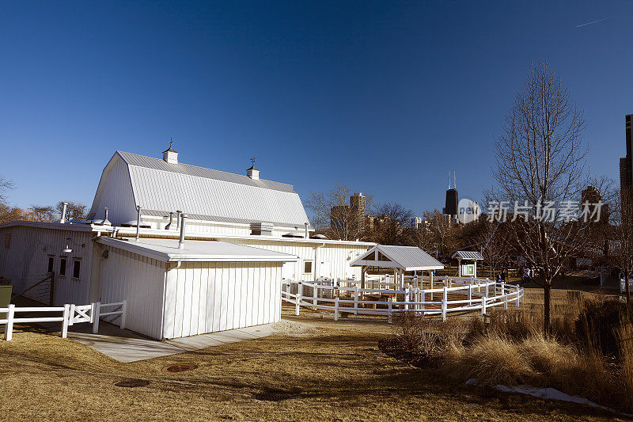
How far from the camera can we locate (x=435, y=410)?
572 centimetres

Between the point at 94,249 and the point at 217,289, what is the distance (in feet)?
16.8

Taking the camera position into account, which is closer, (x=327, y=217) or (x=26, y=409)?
(x=26, y=409)

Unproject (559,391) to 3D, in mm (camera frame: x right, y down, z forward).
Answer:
(4099, 3039, 6320)

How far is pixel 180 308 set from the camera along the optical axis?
11.2 meters

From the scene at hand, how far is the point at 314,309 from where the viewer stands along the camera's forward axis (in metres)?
17.4

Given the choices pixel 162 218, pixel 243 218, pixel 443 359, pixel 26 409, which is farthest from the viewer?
pixel 243 218

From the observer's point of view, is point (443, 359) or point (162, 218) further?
point (162, 218)

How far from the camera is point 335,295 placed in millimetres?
19453

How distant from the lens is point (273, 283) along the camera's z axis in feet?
45.9

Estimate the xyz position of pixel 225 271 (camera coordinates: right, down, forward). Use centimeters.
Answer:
(-298, 198, 1234)

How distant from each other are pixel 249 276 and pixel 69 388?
7127 millimetres

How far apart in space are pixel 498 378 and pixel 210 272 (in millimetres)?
8511

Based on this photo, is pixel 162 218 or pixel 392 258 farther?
pixel 162 218

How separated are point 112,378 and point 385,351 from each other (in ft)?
20.1

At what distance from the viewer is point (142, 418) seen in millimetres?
5172

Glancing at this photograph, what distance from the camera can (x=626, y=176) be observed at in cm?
4569

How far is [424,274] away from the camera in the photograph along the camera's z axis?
1983 inches

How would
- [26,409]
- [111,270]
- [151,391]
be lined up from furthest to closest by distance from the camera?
[111,270]
[151,391]
[26,409]

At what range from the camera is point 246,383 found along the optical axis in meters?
6.95

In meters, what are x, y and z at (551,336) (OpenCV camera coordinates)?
(5.65, 3.00, 9.00)

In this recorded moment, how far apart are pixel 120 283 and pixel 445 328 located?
10.4m

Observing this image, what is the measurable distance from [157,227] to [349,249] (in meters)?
12.5
